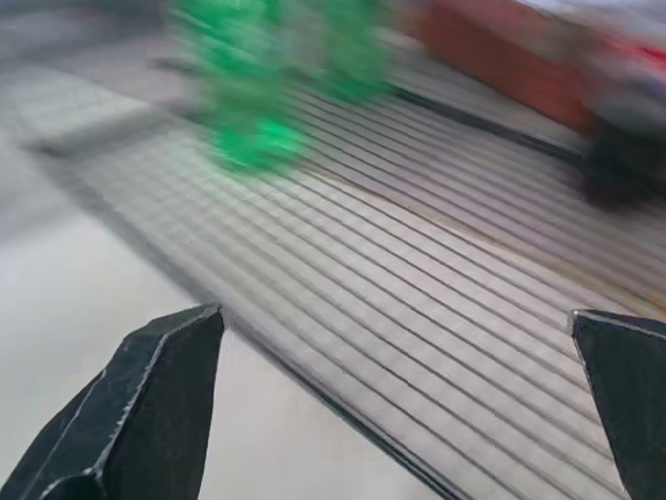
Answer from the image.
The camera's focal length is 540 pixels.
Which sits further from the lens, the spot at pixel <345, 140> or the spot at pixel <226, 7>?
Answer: spot at pixel <345, 140>
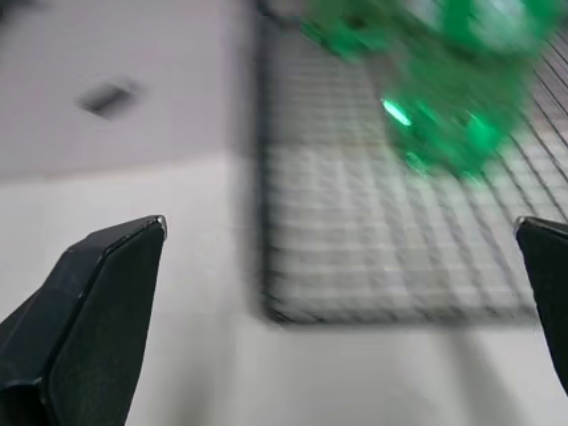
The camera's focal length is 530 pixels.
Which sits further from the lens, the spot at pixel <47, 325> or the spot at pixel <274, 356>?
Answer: spot at pixel <274, 356>
